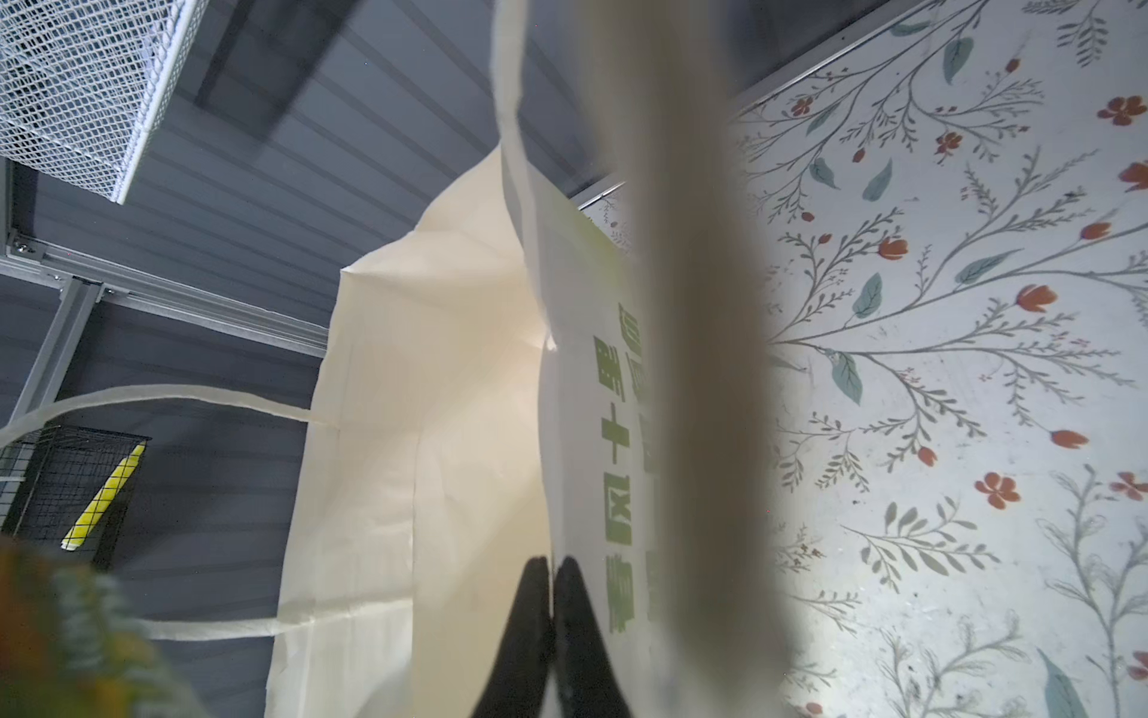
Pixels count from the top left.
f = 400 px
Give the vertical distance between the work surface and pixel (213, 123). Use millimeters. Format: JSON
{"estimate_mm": 312}
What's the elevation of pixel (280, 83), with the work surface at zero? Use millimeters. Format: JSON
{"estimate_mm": 283}
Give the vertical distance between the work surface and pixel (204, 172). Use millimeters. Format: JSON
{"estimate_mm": 302}
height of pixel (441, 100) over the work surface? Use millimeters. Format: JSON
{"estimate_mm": 172}
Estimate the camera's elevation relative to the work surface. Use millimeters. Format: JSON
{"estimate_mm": 338}
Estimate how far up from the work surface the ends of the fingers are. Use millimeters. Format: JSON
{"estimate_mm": 257}
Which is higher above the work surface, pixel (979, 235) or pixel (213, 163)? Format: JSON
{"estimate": "pixel (213, 163)"}
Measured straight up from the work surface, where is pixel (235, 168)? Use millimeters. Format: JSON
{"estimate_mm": 280}
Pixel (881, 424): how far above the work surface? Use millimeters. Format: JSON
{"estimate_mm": 0}
